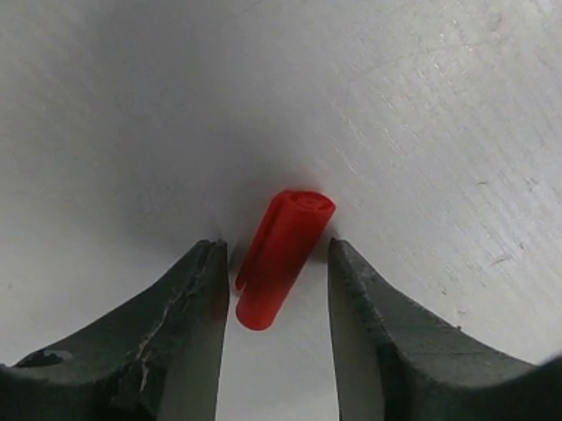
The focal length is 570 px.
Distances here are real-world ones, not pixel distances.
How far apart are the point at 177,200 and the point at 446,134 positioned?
0.069m

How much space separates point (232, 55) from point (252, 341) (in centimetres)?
8.5

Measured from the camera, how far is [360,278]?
0.368ft

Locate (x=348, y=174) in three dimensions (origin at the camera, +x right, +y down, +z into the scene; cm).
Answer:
(1.7, -0.9, 14.1)

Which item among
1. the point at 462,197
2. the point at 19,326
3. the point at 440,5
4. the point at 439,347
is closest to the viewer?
the point at 439,347

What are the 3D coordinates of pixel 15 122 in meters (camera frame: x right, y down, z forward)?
(-0.064, -0.021, 0.134)

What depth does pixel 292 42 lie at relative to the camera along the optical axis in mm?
124

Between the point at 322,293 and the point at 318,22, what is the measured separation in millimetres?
75

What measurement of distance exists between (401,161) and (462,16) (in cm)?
3.7

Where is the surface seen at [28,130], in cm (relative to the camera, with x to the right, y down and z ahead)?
(-6.1, -2.0, 13.5)

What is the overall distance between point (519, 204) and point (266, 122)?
69 mm

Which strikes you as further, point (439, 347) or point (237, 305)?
point (237, 305)

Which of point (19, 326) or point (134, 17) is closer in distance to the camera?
point (134, 17)

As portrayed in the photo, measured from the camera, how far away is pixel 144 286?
0.520 ft

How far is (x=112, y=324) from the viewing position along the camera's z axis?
0.089 metres

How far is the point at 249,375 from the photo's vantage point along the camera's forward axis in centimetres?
17.6

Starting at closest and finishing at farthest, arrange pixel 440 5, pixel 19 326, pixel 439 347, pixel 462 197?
pixel 439 347, pixel 440 5, pixel 462 197, pixel 19 326

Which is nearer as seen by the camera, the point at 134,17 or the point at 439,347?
the point at 439,347

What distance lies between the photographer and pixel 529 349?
171 mm

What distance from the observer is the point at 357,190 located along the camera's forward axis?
14.3cm

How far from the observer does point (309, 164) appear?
5.49 inches

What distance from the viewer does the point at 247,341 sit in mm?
169

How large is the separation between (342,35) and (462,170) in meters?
0.046
